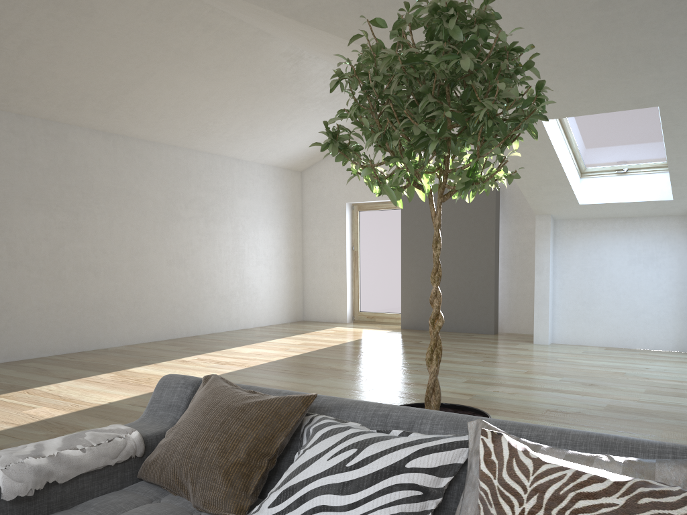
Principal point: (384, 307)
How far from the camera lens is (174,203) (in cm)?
857

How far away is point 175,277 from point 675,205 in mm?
6688

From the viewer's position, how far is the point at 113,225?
7.72 m

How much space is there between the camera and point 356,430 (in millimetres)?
1620

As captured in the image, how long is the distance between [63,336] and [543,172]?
602 cm

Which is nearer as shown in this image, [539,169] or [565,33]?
[565,33]

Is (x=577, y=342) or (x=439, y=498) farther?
(x=577, y=342)

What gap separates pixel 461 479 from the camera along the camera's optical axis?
1.54 m

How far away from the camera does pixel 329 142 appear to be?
2020 millimetres

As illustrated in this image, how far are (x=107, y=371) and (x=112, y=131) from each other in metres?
3.38

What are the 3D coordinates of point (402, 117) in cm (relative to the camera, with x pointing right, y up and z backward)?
(6, 65, -204)

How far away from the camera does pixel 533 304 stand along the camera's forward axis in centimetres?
901

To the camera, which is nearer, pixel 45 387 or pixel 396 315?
pixel 45 387

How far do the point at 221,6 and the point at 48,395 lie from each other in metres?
3.96

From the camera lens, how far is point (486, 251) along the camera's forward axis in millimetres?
8996

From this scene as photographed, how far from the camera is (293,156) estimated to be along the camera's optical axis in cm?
1023

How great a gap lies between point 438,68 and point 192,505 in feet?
4.78

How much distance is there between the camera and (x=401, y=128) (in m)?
1.83

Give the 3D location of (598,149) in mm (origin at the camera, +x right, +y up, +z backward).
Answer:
(2456, 1802, -6832)

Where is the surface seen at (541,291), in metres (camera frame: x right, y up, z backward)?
(2.08, 0.21, -7.91)

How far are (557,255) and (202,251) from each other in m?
5.19

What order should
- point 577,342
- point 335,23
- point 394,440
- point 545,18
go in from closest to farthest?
point 394,440 → point 545,18 → point 335,23 → point 577,342

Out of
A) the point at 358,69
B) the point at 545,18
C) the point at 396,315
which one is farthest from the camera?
the point at 396,315
